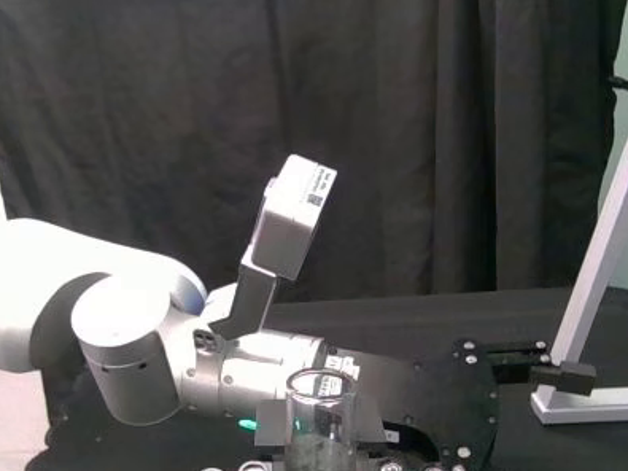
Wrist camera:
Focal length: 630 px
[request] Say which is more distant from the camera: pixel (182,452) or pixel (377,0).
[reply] pixel (377,0)
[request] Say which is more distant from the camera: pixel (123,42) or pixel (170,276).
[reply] pixel (123,42)
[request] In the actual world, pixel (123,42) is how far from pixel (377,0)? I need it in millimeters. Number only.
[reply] 480
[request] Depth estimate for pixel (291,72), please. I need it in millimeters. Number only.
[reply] 1130
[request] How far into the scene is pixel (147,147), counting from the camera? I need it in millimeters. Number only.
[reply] 1214
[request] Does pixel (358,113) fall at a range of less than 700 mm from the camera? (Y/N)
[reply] N
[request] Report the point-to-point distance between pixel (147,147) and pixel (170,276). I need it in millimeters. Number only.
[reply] 870
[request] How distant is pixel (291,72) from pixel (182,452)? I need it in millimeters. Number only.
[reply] 787
